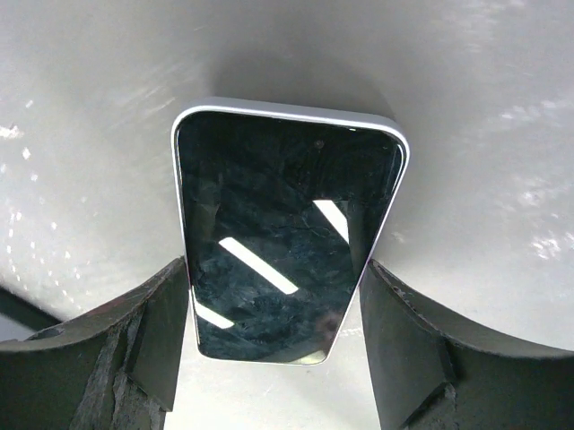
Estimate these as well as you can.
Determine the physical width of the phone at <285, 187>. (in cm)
7.1 centimeters
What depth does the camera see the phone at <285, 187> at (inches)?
4.6 inches
